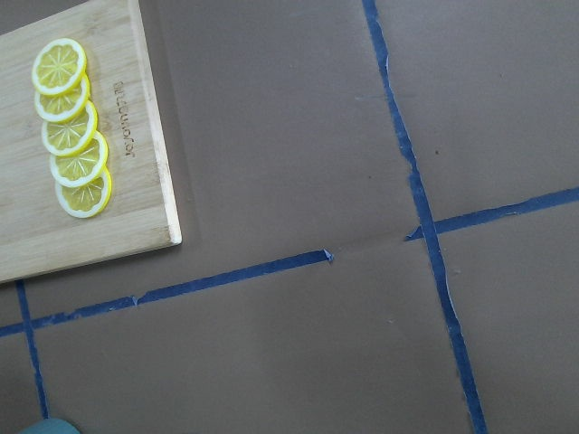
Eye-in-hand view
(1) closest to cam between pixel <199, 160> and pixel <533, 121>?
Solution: pixel <533, 121>
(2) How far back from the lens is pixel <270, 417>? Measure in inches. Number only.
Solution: 14
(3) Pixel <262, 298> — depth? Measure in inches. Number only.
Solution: 14
